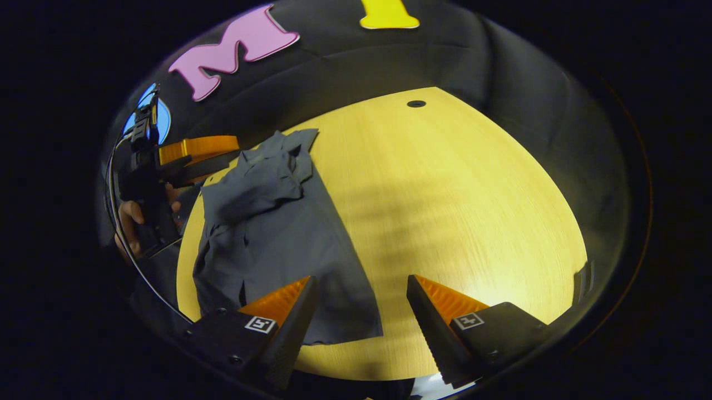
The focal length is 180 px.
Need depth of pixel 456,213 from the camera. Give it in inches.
Approx. 8.7 inches
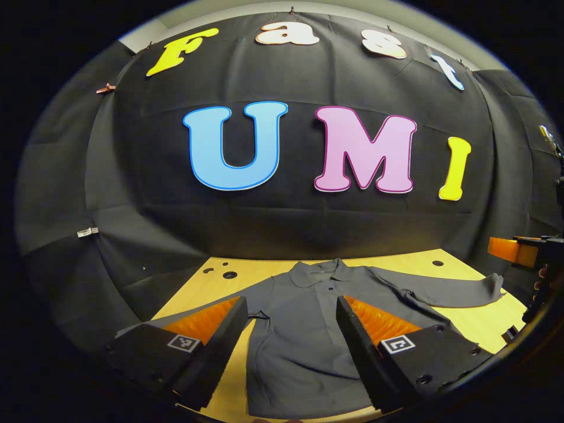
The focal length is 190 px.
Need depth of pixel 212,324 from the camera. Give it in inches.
Approx. 3.9 inches
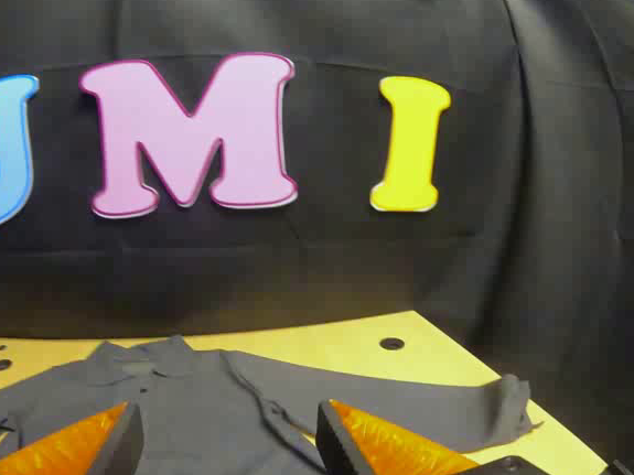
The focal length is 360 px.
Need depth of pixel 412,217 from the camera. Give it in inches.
Approx. 30.2 inches
